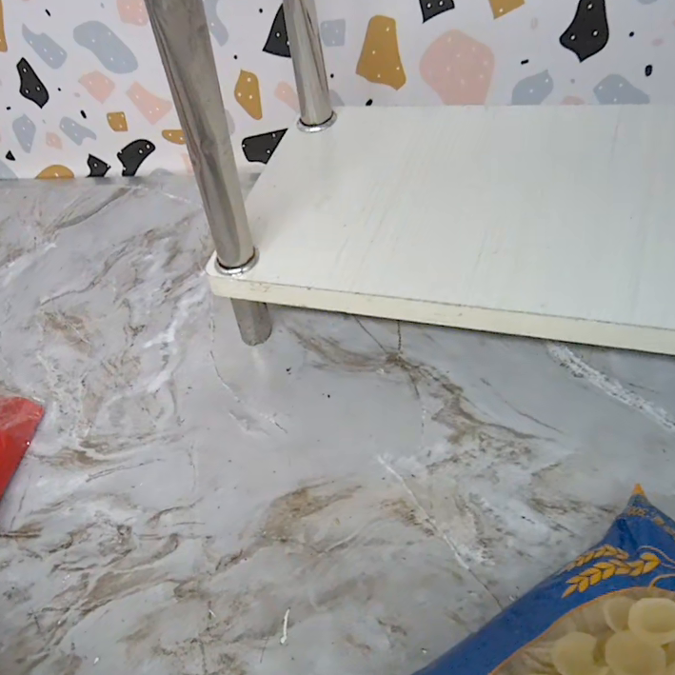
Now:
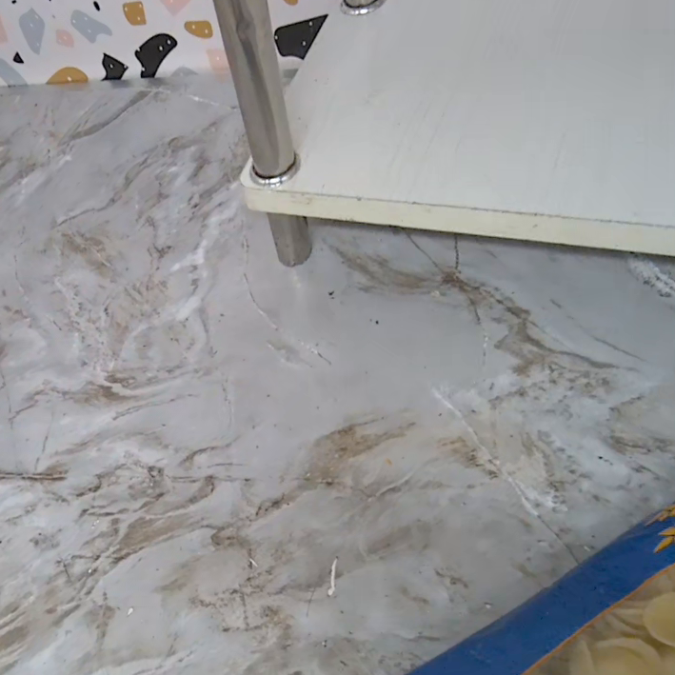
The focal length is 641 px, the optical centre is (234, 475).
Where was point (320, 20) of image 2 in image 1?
[281, 133]
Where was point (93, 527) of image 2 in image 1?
[64, 582]
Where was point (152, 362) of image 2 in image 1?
[124, 429]
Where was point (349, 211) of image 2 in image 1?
[302, 299]
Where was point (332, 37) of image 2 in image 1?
[290, 149]
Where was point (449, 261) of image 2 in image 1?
[393, 343]
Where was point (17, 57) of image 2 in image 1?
[9, 155]
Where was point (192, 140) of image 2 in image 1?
[166, 232]
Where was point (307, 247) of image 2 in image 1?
[267, 328]
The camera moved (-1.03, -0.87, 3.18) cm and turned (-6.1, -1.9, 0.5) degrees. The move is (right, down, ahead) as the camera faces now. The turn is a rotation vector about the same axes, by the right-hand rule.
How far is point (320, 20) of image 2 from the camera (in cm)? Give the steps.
Match in image 1: (281, 133)
Lens distortion: small, but non-square pixels can throw off triangulation
Depth by eye ≈ 53.9 cm
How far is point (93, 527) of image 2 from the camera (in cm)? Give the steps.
Match in image 1: (64, 582)
Lens distortion: small, but non-square pixels can throw off triangulation
Depth by eye ≈ 37.9 cm
